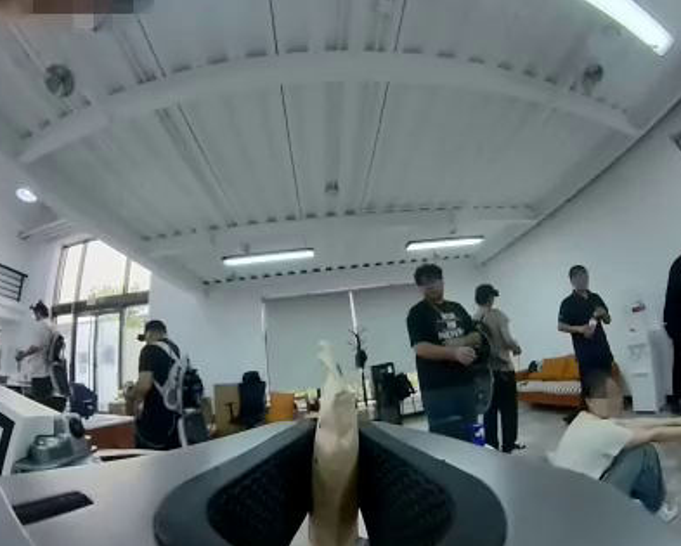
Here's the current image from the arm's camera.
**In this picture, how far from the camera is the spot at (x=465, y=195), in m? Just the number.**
3.1

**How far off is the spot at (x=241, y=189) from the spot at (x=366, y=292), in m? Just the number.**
3.2

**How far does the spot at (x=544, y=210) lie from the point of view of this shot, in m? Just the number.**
3.2

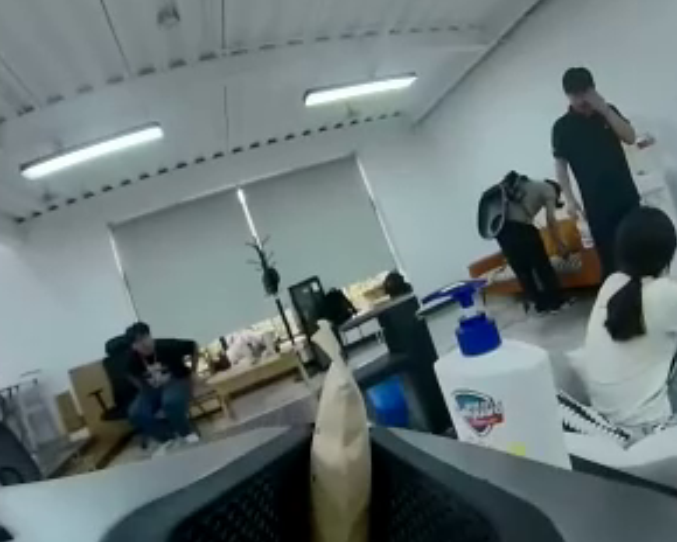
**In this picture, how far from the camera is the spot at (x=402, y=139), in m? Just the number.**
5.0

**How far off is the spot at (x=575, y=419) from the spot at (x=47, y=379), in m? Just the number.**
4.8

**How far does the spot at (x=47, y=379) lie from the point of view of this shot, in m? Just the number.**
3.3

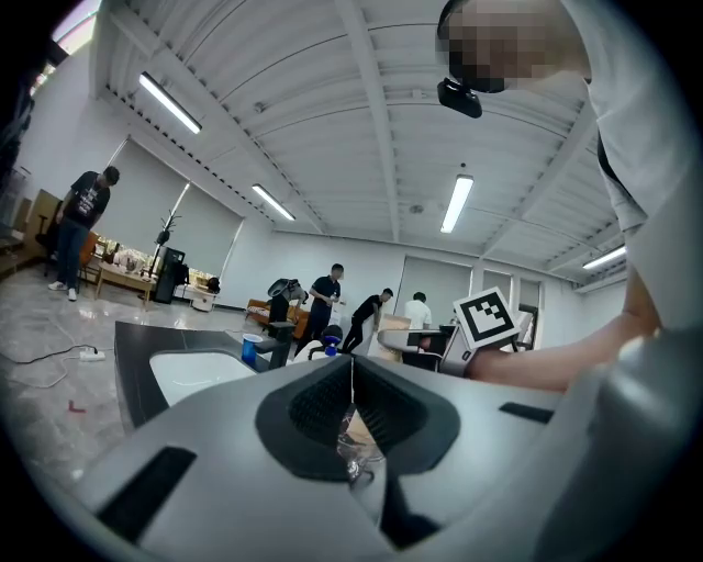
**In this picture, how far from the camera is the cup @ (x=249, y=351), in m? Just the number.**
0.5

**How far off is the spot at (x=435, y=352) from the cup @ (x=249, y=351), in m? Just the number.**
0.6

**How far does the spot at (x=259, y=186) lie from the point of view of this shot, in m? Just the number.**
2.5

